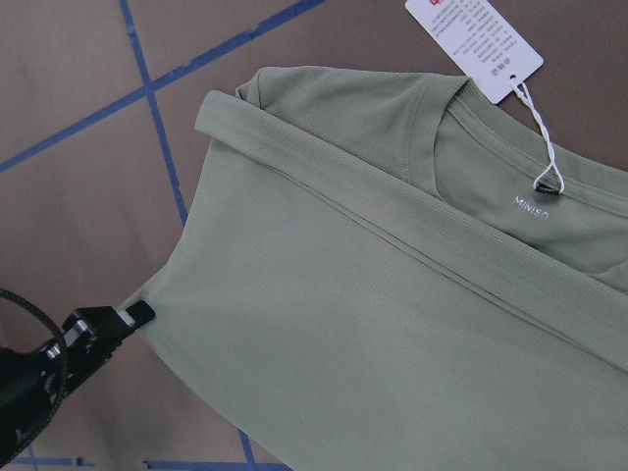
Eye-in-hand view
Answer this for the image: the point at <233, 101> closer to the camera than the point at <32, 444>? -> Yes
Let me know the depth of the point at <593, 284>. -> Roughly 303 mm.
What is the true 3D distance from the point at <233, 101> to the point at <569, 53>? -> Just about 257 mm.
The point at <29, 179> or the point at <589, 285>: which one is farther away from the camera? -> Looks like the point at <29, 179>.
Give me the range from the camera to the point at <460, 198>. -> I'd estimate 332 mm.
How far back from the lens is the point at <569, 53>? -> The point at <569, 53> sits about 291 mm away.
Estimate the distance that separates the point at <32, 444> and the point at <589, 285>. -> approx 695 mm
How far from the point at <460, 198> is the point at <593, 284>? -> 103 mm or so.
